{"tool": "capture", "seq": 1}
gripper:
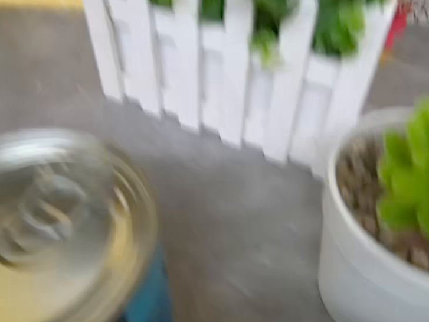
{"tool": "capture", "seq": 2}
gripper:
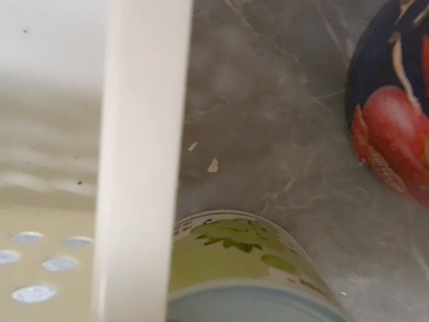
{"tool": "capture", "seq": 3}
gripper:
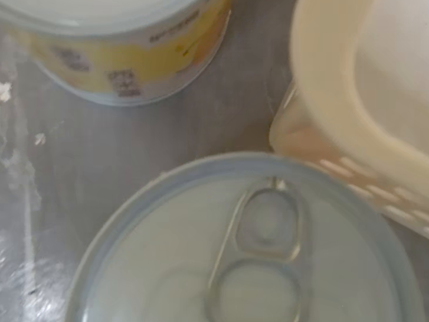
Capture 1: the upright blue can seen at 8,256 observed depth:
10.5cm
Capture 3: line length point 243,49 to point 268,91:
1.6cm
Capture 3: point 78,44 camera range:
8.3cm
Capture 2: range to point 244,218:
13.5cm
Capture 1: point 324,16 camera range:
20.9cm
